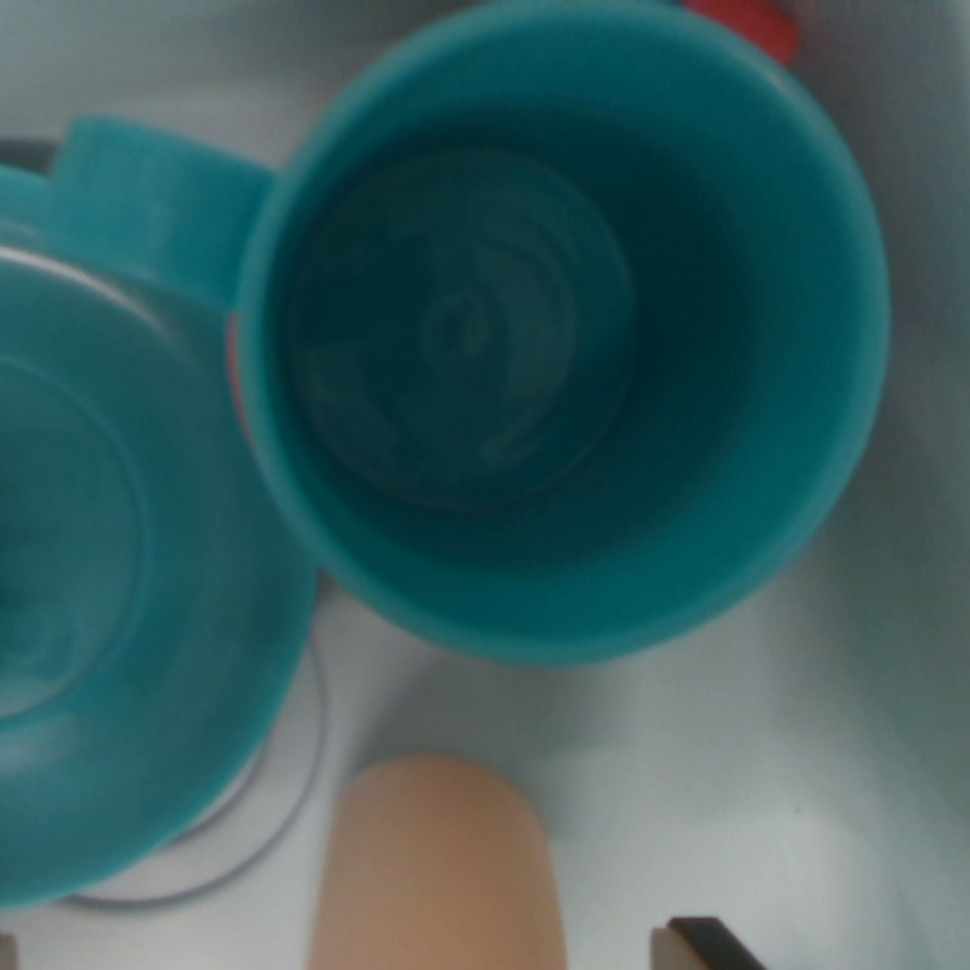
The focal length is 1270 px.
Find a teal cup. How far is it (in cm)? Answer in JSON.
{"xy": [559, 291], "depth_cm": 15.2}
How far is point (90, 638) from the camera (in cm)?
17.4
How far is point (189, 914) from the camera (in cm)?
18.5
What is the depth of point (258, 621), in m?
0.167
